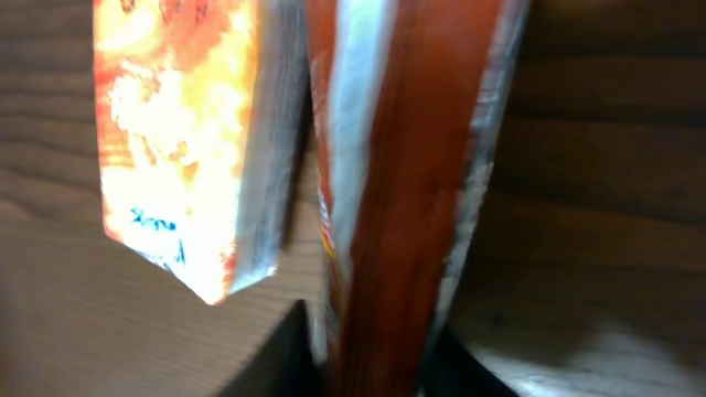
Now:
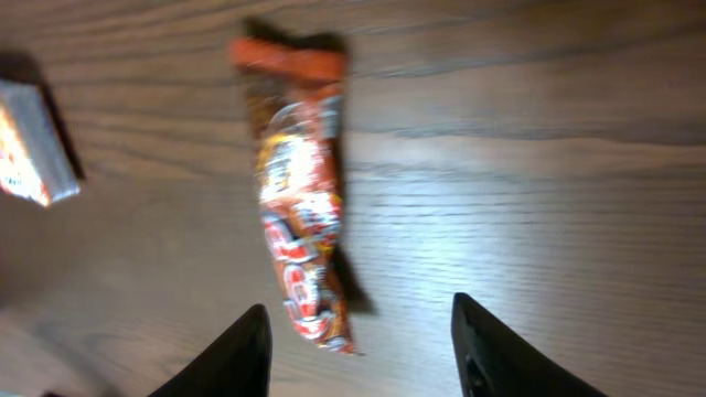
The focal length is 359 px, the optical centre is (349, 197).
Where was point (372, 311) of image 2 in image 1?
out of view
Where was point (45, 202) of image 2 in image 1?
[209, 288]
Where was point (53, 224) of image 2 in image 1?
[150, 327]
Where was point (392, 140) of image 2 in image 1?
out of view
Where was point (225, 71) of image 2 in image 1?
out of view
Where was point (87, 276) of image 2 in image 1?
out of view
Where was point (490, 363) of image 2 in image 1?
on the gripper
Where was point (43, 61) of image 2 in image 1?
out of view
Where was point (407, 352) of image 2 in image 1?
out of view
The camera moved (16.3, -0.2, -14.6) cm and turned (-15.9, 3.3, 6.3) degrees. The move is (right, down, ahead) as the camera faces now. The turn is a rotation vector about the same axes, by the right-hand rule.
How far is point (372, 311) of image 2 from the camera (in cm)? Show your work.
Match in image 1: out of view, so can't triangulate
Depth by eye ≈ 21.7 cm
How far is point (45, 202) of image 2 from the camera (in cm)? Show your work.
Match in image 1: (209, 288)
Lens distortion: small
Without the rotation = (209, 288) rotated by (15.9, -3.3, -6.3) degrees = (196, 203)
Parallax in x = 196 - 45 = 151 px
Pixels from centre = 196 - 349 = -153 px
Depth = (focal length × move right - pixels from centre × move ahead) / parallax = (359 × 16.3 - (-153) × (-14.6)) / 151 = (5851.7 - 2233.8) / 151 = 3617.9 / 151 = 24.0 cm
